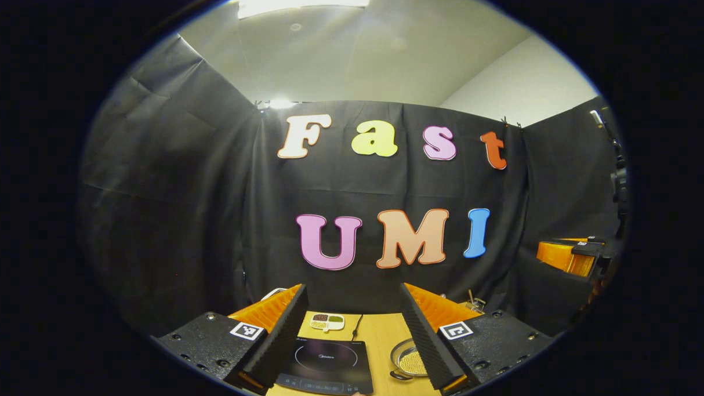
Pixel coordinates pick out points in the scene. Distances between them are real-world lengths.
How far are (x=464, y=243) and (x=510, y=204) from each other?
0.41 metres

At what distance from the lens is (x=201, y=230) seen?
0.56 m

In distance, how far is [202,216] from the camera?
0.57 m

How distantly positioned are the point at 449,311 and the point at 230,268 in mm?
934

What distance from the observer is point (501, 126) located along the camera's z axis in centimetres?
82.7

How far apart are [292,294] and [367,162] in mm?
785

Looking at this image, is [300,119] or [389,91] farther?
[389,91]

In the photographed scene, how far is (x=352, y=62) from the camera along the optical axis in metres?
1.14

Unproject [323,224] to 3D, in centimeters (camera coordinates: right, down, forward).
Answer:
(-12.6, 13.5, 81.2)

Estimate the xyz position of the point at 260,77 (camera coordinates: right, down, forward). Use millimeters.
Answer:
(-802, -1193, 1131)

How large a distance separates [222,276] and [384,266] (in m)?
0.76

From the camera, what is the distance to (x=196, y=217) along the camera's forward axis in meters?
0.54

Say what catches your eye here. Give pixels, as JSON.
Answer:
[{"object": "induction cooktop", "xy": [326, 364]}, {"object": "pot", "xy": [410, 360]}]

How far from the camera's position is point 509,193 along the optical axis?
0.78m

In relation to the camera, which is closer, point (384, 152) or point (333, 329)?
point (333, 329)

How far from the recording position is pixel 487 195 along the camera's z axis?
0.80m

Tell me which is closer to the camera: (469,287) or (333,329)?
(333,329)

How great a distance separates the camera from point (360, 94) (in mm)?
1472
